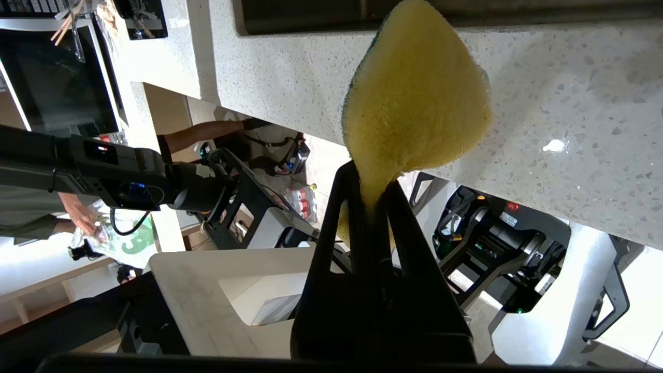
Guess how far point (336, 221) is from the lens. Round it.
0.10 metres
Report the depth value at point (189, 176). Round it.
0.56 metres
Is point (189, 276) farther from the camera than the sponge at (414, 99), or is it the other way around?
Point (189, 276)
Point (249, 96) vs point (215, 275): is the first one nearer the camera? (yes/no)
No
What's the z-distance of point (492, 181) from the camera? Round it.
0.21 metres
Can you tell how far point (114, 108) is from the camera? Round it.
1.22 metres
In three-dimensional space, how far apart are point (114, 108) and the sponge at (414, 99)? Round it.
1.41 metres
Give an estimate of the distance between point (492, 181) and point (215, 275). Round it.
0.25 metres
